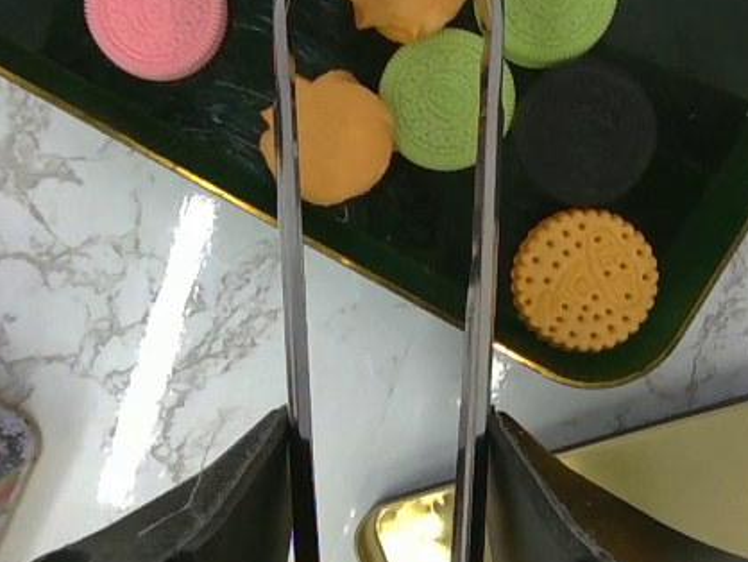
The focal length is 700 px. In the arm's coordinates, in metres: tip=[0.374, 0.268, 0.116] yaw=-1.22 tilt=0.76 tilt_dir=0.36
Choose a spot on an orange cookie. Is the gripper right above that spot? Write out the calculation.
Orange cookie: pixel (584, 276)
Spot straight below the gripper: (392, 361)
Offset right in the image ≈ 0.063 m
Offset up in the image ≈ 0.030 m
Image right, in the arm's axes = (cos(yaw), sin(yaw)) = (cos(-1.22), sin(-1.22)) = (0.344, -0.939)
Image up, in the arm's axes = (-sin(yaw), cos(yaw)) = (0.939, 0.344)
Move = offset right · image right + offset up · image up = 0.063 · (0.344, -0.939) + 0.030 · (0.939, 0.344) = (0.050, -0.049) m
Target = tip + move = (0.374, 0.268) + (0.050, -0.049) = (0.424, 0.219) m
Distance to move = √(0.050² + (-0.049)²) = 0.070 m
Lined up (within 0.02 m)? 0.070 ≥ 0.02, so no
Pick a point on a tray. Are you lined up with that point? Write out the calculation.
Tray: pixel (747, 9)
Spot straight below the gripper: (392, 361)
Offset right in the image ≈ 0.118 m
Offset up in the image ≈ 0.118 m
Image right, in the arm's axes = (cos(yaw), sin(yaw)) = (cos(-1.22), sin(-1.22)) = (0.344, -0.939)
Image up, in the arm's axes = (-sin(yaw), cos(yaw)) = (0.939, 0.344)
Move = offset right · image right + offset up · image up = 0.118 · (0.344, -0.939) + 0.118 · (0.939, 0.344) = (0.151, -0.070) m
Target = tip + move = (0.374, 0.268) + (0.151, -0.070) = (0.525, 0.198) m
Distance to move = √(0.151² + (-0.070)²) = 0.166 m
Lined up (within 0.02 m)? 0.166 ≥ 0.02, so no
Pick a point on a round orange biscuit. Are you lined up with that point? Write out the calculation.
Round orange biscuit: pixel (346, 133)
Spot straight below the gripper: (392, 361)
Offset right in the image ≈ -0.014 m
Offset up in the image ≈ 0.076 m
Image right, in the arm's axes = (cos(yaw), sin(yaw)) = (cos(-1.22), sin(-1.22)) = (0.344, -0.939)
Image up, in the arm's axes = (-sin(yaw), cos(yaw)) = (0.939, 0.344)
Move = offset right · image right + offset up · image up = -0.014 · (0.344, -0.939) + 0.076 · (0.939, 0.344) = (0.067, 0.039) m
Target = tip + move = (0.374, 0.268) + (0.067, 0.039) = (0.441, 0.307) m
Distance to move = √(0.067² + 0.039²) = 0.078 m
Lined up (within 0.02 m)? 0.078 ≥ 0.02, so no
